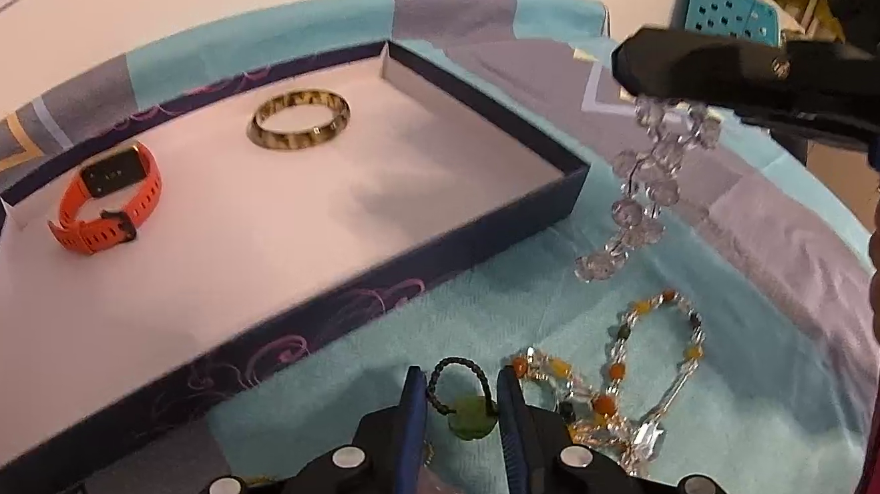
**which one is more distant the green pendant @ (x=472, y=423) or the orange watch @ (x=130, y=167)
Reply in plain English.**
The orange watch sits farther back.

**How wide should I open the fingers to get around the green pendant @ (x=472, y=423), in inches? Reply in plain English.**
About 0.5 in.

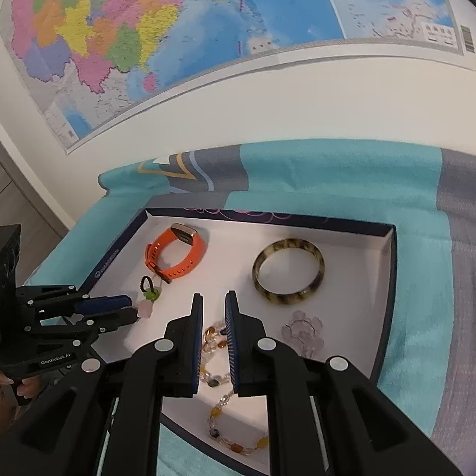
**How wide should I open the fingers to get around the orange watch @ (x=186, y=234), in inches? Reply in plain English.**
About 2.4 in.

